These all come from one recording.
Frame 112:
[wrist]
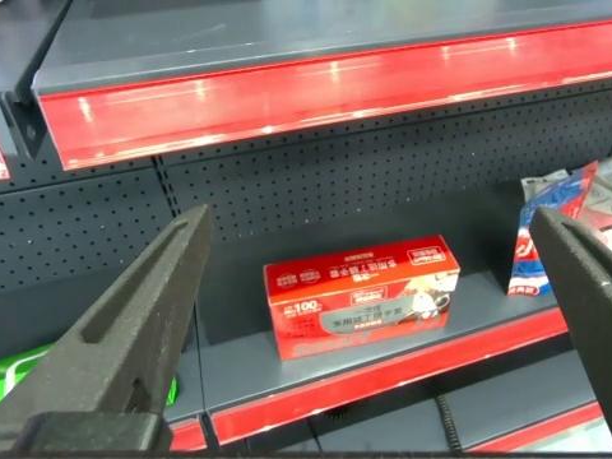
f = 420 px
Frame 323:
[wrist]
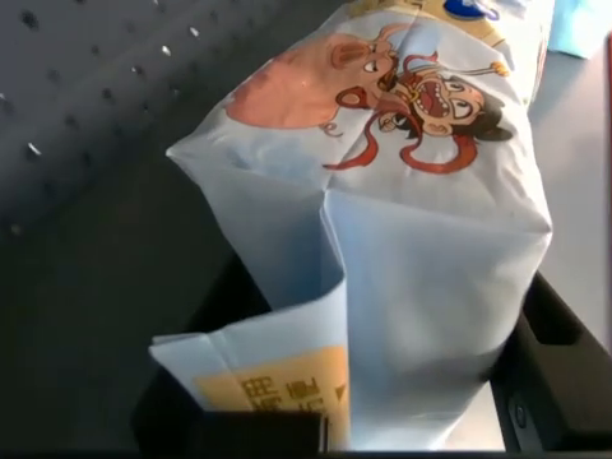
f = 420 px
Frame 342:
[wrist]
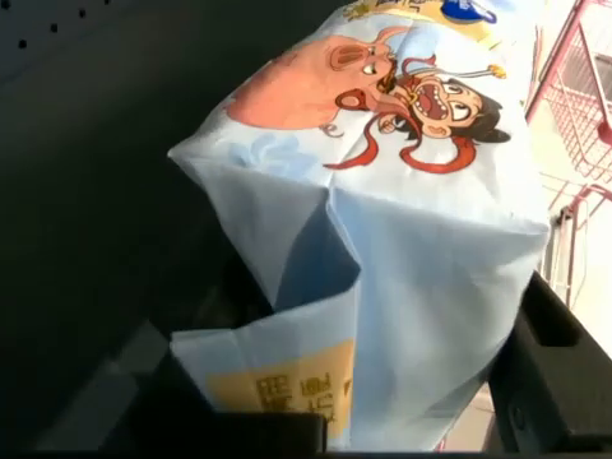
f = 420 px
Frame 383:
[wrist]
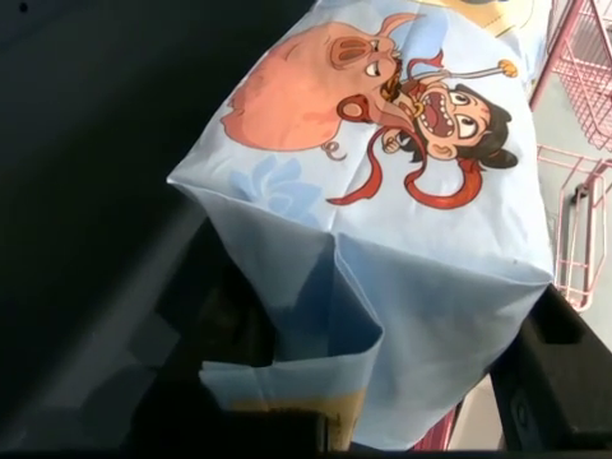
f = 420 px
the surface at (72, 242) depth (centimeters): 20.6
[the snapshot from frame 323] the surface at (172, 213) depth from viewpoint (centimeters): 23.6
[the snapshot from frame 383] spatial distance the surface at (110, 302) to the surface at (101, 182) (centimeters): 7.1
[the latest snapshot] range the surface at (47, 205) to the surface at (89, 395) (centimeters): 10.0
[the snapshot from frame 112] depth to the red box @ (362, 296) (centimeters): 50.4
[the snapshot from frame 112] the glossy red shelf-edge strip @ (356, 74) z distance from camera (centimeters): 26.1
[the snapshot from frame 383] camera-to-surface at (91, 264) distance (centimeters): 20.1
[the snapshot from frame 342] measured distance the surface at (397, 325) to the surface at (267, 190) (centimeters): 3.6
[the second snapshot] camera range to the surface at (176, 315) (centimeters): 20.2
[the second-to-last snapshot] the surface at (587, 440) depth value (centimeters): 6.2
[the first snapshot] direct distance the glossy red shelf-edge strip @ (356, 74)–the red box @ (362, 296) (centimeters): 30.5
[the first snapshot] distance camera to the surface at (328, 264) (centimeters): 52.6
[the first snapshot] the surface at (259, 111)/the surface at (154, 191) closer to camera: surface at (259, 111)
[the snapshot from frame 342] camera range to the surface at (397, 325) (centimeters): 7.9
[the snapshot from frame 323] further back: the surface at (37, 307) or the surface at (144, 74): surface at (144, 74)
